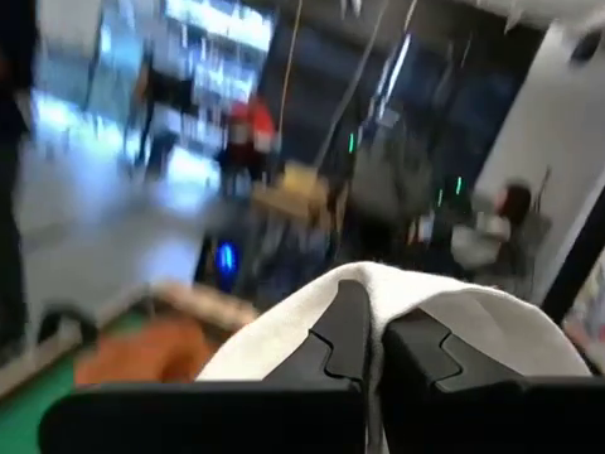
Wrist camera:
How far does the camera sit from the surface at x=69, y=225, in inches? 129.2 in
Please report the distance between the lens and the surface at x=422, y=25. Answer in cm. 486.4 cm
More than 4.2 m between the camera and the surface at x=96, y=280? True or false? false
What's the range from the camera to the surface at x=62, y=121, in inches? 205.2 in
